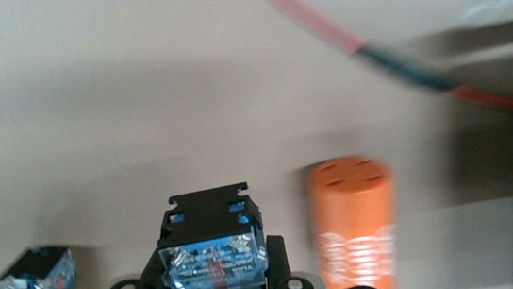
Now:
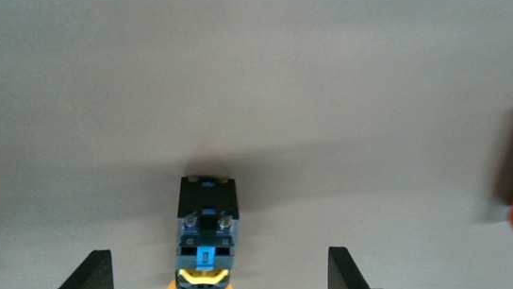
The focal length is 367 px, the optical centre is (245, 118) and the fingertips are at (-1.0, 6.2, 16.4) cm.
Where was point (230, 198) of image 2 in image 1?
[49, 263]
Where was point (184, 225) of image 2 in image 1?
[6, 287]
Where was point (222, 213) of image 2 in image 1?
[35, 277]
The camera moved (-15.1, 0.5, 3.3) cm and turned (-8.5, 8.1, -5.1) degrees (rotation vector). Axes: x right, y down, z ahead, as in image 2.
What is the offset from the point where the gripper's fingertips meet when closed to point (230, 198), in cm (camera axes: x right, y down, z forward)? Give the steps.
In image 1: (49, 263)
Lens distortion: small
Corrected for the turn = (49, 263) rotated by (8.5, -8.1, 5.1) degrees = (-23, 193)
Disparity in x = -23 - 230 = -253 px
Pixels from centre = -23 - 245 = -268 px
Depth = (focal length × move right - pixels from centre × move ahead) / disparity = (367 × (-15.1) - (-268) × 3.3) / (-253) = (-5541.7 - (-884.4)) / (-253) = -4657.3 / (-253) = 18.4 cm
Right of the camera = (x - centre x) × depth / focal length = (230 - 245) × 18.4 / 367 = -0.8 cm
Down from the camera = (y - centre y) × depth / focal length = (198 - 118) × 18.4 / 367 = 4.0 cm
Offset = (right, down, depth) - fingertips = (-0.8, 4.0, 18.4) - (-1.0, 6.2, 16.4) = (0.2, -2.2, 2.0) cm
Would the fingertips close on that exact spot? no
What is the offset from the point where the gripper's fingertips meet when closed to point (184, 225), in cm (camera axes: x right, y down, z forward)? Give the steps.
In image 1: (6, 287)
Lens distortion: small
Corrected for the turn = (6, 287) rotated by (8.5, -8.1, 5.1) degrees = (-73, 215)
Disparity in x = -73 - 184 = -257 px
Pixels from centre = -73 - 245 = -318 px
Depth = (focal length × move right - pixels from centre × move ahead) / disparity = (367 × (-15.1) - (-318) × 3.3) / (-257) = (-5541.7 - (-1049.4)) / (-257) = -4492.3 / (-257) = 17.5 cm
Right of the camera = (x - centre x) × depth / focal length = (184 - 245) × 17.5 / 367 = -2.9 cm
Down from the camera = (y - centre y) × depth / focal length = (225 - 118) × 17.5 / 367 = 5.1 cm
Offset = (right, down, depth) - fingertips = (-2.9, 5.1, 17.5) - (-1.0, 6.2, 16.4) = (-1.9, -1.1, 1.1) cm
Would the fingertips close on that exact spot? maybe
